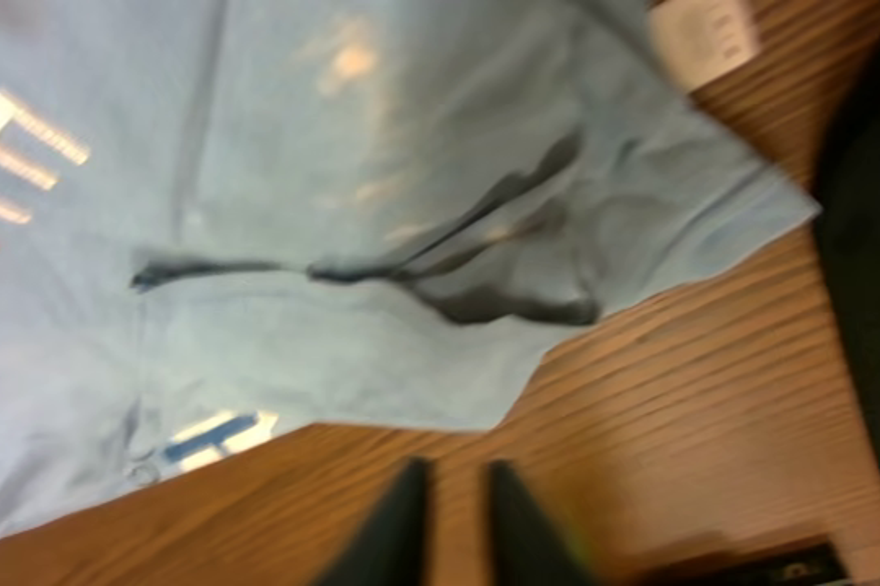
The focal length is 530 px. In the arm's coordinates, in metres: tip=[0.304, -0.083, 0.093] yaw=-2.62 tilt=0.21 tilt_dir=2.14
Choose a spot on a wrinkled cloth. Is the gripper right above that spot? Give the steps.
Wrinkled cloth: pixel (393, 181)
Spot straight below the gripper: (455, 230)
Offset right in the image ≈ -0.019 m
Offset up in the image ≈ 0.018 m
Image right, in the arm's axes = (cos(yaw), sin(yaw)) = (cos(-2.62), sin(-2.62)) = (-0.867, -0.498)
Image up, in the arm's axes = (-sin(yaw), cos(yaw)) = (0.498, -0.867)
Move = offset right × image right + offset up × image up = -0.019 × (-0.867, -0.498) + 0.018 × (0.498, -0.867) = (0.025, -0.006) m
New position = tip + move = (0.304, -0.083) + (0.025, -0.006) = (0.329, -0.089) m
Length of the move = √(0.025² + (-0.006)²) = 0.026 m
Lined up (within 0.02 m)? 0.026 ≥ 0.02, so no
